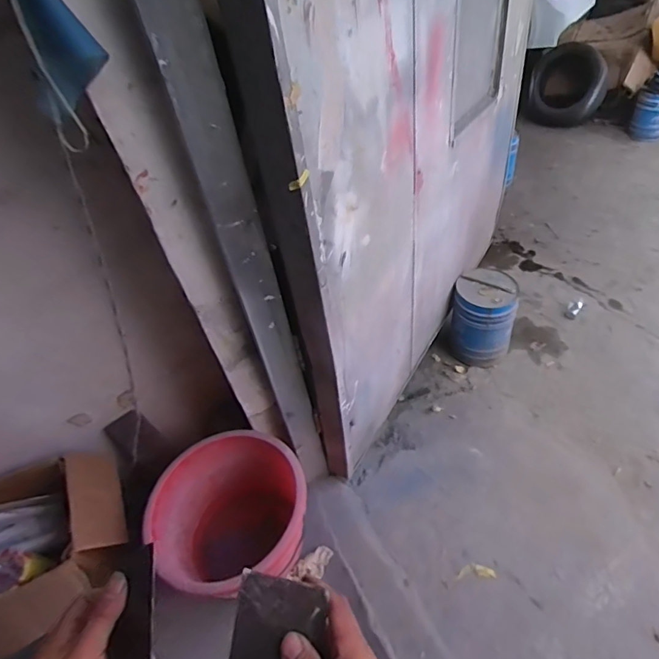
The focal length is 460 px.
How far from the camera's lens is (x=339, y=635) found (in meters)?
0.383

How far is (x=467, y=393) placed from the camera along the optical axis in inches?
72.71

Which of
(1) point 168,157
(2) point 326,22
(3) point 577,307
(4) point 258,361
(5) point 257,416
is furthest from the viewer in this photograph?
(3) point 577,307

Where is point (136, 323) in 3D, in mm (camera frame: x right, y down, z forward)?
(-485, -21, 1274)

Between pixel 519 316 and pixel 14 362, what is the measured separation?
1.912 meters

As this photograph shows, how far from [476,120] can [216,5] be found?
3.398ft

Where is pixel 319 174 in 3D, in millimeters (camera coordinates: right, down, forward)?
(-12, -265, 771)

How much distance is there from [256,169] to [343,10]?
0.939 ft

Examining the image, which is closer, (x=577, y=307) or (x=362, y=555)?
(x=362, y=555)

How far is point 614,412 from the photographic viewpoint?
170.2cm

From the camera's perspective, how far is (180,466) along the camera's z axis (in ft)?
4.019

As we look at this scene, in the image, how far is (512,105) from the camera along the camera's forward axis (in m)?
1.667

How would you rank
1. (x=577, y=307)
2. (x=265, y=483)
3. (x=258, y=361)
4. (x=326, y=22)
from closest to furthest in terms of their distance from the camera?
(x=326, y=22) → (x=258, y=361) → (x=265, y=483) → (x=577, y=307)

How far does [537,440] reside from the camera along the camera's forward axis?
5.452 ft

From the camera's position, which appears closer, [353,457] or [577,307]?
[353,457]

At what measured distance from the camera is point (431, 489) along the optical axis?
61.17 inches

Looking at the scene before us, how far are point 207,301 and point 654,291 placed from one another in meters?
2.284

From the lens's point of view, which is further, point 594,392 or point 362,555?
point 594,392

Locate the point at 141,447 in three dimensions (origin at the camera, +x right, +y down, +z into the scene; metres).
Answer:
(-0.478, 0.305, 1.314)

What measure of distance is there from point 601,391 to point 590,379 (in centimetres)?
7.3

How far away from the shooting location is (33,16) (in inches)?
22.23

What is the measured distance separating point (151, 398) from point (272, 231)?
2.609ft

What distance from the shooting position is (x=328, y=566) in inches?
52.64
